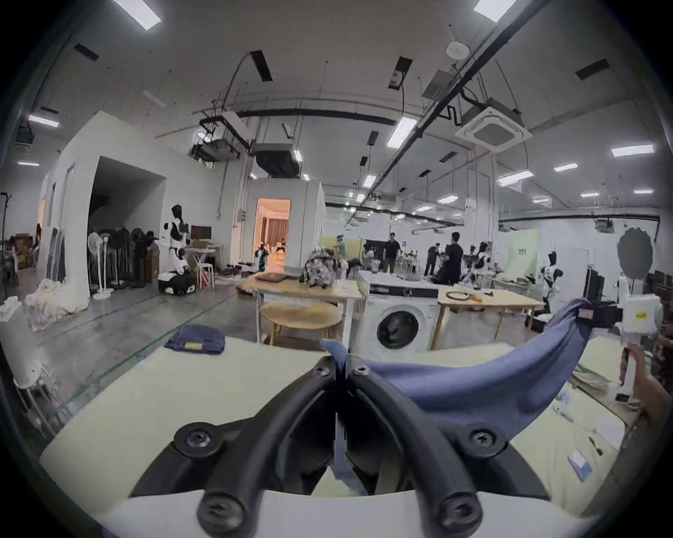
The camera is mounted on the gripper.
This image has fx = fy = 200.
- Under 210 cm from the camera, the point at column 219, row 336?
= Yes
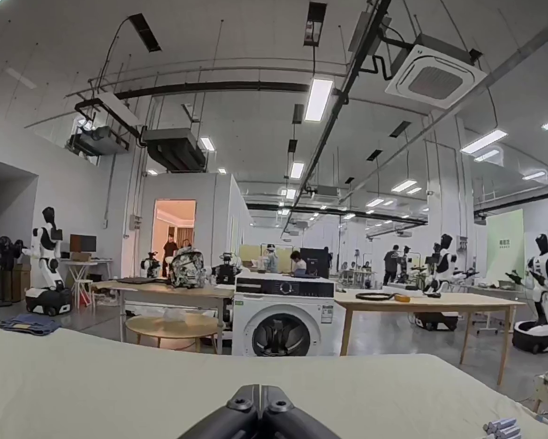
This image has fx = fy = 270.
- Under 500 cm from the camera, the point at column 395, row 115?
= No
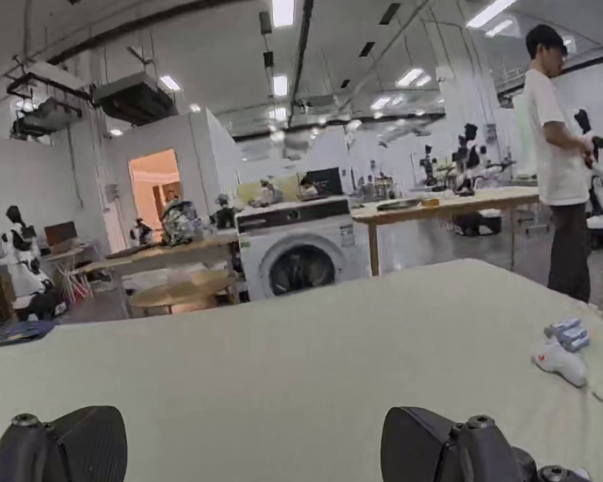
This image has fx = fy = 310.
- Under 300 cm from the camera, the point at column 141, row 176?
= No
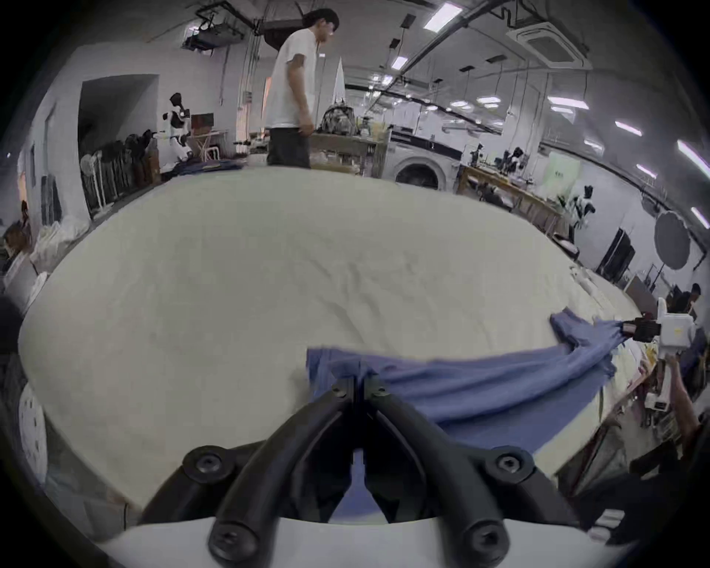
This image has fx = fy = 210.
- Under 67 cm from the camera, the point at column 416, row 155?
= No
